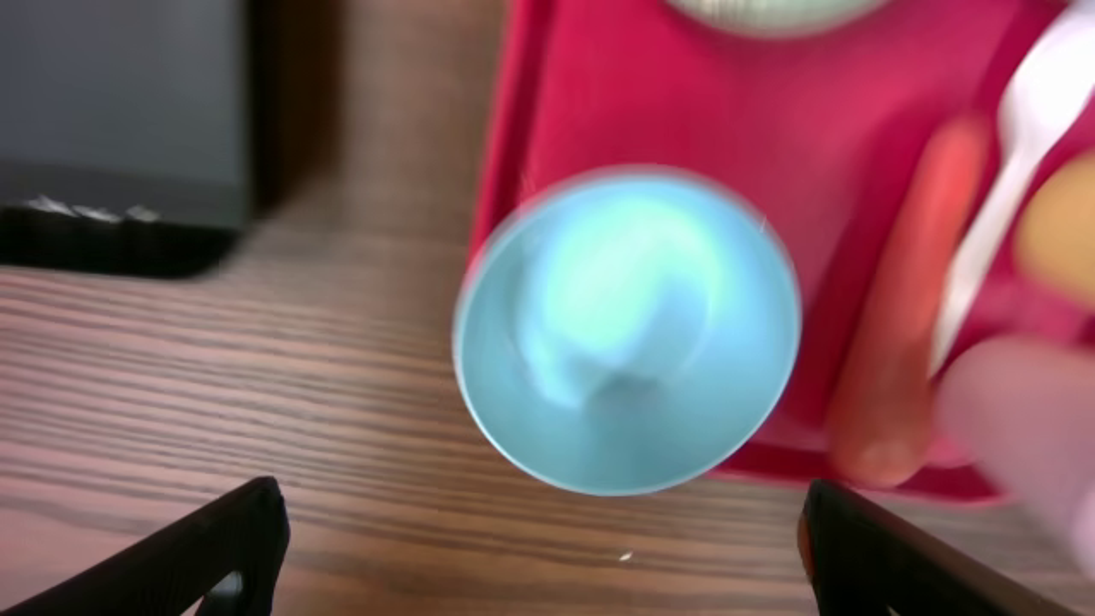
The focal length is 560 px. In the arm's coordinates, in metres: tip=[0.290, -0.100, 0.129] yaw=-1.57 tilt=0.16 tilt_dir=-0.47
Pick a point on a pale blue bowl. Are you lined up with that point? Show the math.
Pale blue bowl: at (628, 324)
Where the gripper would land: (522, 288)
Gap right in the image ≈ 0.045 m
Gap up in the image ≈ -0.017 m
Image right, in the arm's axes = (cos(yaw), sin(yaw)) = (cos(-1.57), sin(-1.57)) = (0.001, -1.000)
Image up, in the arm's axes = (-sin(yaw), cos(yaw)) = (1.000, 0.001)
Move = gap right × image right + gap up × image up = 0.045 × (0.001, -1.000) + (-0.017) × (1.000, 0.001) = (-0.017, -0.045) m
New position = tip + move = (0.290, -0.100) + (-0.017, -0.045) = (0.273, -0.145) m
Distance to move = √((-0.017)² + (-0.045)²) = 0.048 m
Lined up (within 0.02 m)? 0.048 ≥ 0.02, so no
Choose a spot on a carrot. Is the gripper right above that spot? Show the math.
Carrot: at (880, 404)
Where the gripper would land: (522, 288)
Gap right in the image ≈ 0.145 m
Gap up in the image ≈ -0.044 m
Image right, in the arm's axes = (cos(yaw), sin(yaw)) = (cos(-1.57), sin(-1.57)) = (0.001, -1.000)
Image up, in the arm's axes = (-sin(yaw), cos(yaw)) = (1.000, 0.001)
Move = gap right × image right + gap up × image up = 0.145 × (0.001, -1.000) + (-0.044) × (1.000, 0.001) = (-0.044, -0.145) m
New position = tip + move = (0.290, -0.100) + (-0.044, -0.145) = (0.246, -0.245) m
Distance to move = √((-0.044)² + (-0.145)²) = 0.152 m
Lined up (within 0.02 m)? 0.152 ≥ 0.02, so no
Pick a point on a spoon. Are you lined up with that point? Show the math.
Spoon: at (1047, 94)
Where the gripper would land: (522, 288)
Gap right in the image ≈ 0.200 m
Gap up in the image ≈ 0.076 m
Image right, in the arm's axes = (cos(yaw), sin(yaw)) = (cos(-1.57), sin(-1.57)) = (0.001, -1.000)
Image up, in the arm's axes = (-sin(yaw), cos(yaw)) = (1.000, 0.001)
Move = gap right × image right + gap up × image up = 0.200 × (0.001, -1.000) + 0.076 × (1.000, 0.001) = (0.076, -0.200) m
New position = tip + move = (0.290, -0.100) + (0.076, -0.200) = (0.366, -0.300) m
Distance to move = √(0.076² + (-0.200)²) = 0.214 m
Lined up (within 0.02 m)? 0.214 ≥ 0.02, so no
